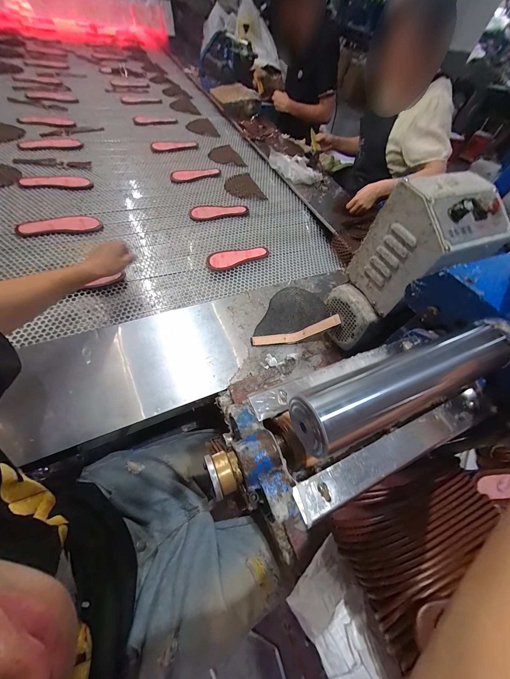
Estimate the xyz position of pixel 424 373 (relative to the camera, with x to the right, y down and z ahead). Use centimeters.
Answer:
(16.0, 3.2, 23.3)

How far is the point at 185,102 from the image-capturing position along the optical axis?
58.14 inches

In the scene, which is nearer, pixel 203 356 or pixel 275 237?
pixel 203 356

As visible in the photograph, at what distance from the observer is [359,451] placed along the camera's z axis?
9.89 inches

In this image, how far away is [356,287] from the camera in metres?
0.549

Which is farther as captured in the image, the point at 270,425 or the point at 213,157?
the point at 213,157

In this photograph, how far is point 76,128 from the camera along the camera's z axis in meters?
1.112

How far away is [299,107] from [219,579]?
1.777 meters

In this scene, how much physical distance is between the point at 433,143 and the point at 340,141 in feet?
1.383

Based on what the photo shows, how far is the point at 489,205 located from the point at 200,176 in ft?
3.340

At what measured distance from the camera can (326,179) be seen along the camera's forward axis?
1142mm

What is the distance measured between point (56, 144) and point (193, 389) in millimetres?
1223

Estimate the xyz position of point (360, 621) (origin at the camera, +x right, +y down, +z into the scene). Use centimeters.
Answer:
(15.5, 41.5, 36.2)

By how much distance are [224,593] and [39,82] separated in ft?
7.584

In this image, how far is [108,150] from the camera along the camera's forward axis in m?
1.144

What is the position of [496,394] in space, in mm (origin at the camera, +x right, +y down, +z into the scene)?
(299, 69, 306)

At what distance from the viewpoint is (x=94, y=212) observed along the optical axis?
85.5 centimetres

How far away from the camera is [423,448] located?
0.263 m

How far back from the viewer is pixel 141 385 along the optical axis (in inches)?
21.09

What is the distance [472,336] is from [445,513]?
246 millimetres

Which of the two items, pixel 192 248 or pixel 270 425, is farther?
pixel 192 248

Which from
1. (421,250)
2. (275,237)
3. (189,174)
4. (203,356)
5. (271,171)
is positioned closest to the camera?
(421,250)

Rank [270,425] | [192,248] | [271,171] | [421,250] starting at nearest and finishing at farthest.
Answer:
[270,425], [421,250], [192,248], [271,171]
